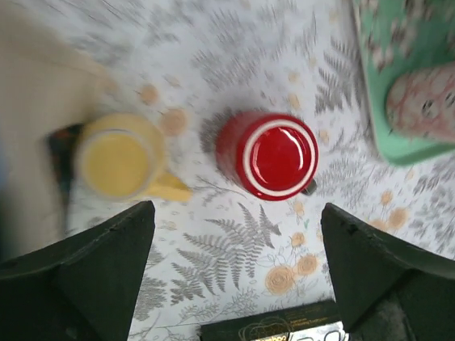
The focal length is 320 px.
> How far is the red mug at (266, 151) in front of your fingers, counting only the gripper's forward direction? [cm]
About 11.3 cm, forward only.
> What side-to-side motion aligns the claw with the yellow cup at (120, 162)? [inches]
Something like 3.5 in to the left.
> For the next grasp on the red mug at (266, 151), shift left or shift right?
That's right.
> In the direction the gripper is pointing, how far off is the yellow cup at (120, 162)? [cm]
That'd be 7.3 cm.
